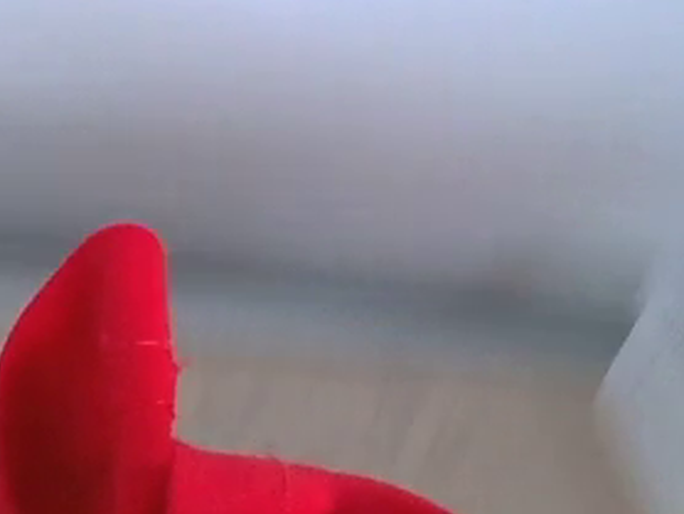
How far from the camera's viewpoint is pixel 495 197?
746 mm

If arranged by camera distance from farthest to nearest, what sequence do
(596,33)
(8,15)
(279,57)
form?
1. (596,33)
2. (279,57)
3. (8,15)

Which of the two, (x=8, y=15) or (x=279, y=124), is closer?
(x=8, y=15)

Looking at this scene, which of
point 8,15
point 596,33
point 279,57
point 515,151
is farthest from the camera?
point 515,151

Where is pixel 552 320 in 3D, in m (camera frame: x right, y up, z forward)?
(0.174, -0.055, 0.852)

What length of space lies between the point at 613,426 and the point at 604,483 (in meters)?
0.05

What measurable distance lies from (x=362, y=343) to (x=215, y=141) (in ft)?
0.60

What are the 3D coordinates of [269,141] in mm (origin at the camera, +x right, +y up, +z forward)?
(-49, 75, 634)

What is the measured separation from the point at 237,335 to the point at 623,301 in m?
0.42

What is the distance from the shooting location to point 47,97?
557 mm

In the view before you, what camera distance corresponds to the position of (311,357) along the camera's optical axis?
66.0 cm

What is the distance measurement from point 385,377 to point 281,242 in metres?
0.12

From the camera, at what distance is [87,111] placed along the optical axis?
22.58 inches

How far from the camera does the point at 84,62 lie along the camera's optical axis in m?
0.55

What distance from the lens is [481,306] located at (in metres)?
0.85

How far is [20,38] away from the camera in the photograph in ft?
1.71

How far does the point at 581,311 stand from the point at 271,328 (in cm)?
35.1

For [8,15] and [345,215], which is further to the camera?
[345,215]

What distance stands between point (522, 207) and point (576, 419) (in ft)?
0.54

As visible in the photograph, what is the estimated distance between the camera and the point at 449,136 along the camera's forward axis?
2.222 feet

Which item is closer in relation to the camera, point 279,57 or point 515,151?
point 279,57

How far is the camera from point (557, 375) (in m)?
0.78

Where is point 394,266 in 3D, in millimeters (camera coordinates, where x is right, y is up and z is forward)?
(39, -8, 779)
